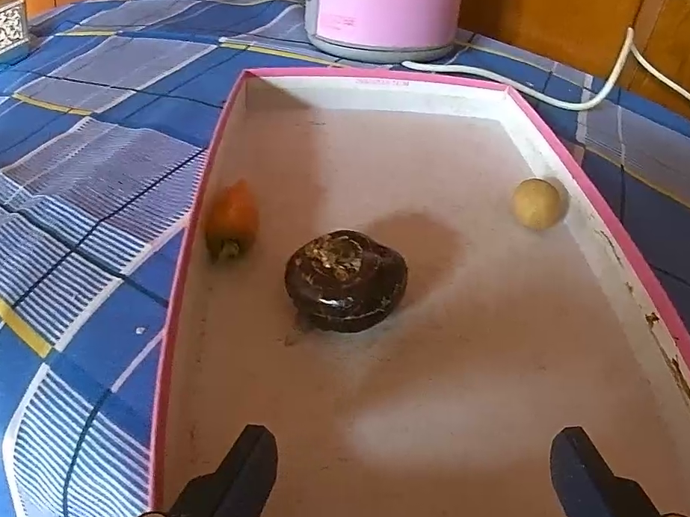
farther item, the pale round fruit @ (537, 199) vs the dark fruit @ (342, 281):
the pale round fruit
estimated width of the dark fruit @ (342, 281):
1.7 inches
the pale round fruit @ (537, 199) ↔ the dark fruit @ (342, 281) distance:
4.6 inches
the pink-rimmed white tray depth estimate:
5.2 inches
